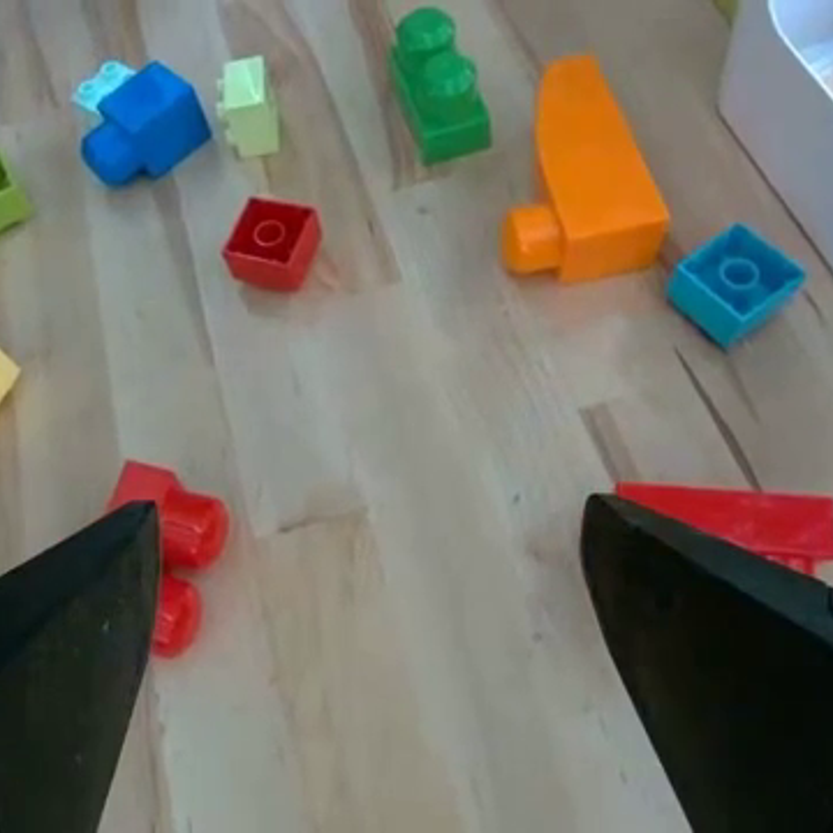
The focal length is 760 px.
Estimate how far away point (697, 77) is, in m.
0.345
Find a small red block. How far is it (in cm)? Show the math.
Pixel: (271, 244)
Endpoints: (258, 286), (285, 203)
Apparent size = √((285 − 258)² + (286 − 203)²) = 87 px
Physical size ≈ 3.8 cm
Depth = focal length × physical size ÷ apparent size = 760 × 3.8 ÷ 87 = 33.2 cm
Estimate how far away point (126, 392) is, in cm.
32.2
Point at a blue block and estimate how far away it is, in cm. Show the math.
Pixel: (734, 281)
Endpoints: (695, 320), (770, 245)
Apparent size = √((770 − 695)² + (320 − 245)²) = 106 px
Physical size ≈ 3.7 cm
Depth = focal length × physical size ÷ apparent size = 760 × 3.7 ÷ 106 = 26.5 cm
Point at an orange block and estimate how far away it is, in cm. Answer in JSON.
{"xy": [591, 232], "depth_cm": 28.1}
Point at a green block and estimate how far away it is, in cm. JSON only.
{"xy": [447, 116], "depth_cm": 32.9}
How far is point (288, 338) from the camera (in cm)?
32.0
